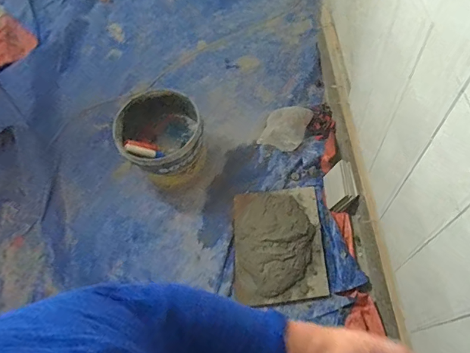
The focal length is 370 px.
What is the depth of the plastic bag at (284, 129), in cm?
167.6
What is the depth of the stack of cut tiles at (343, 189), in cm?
150.4
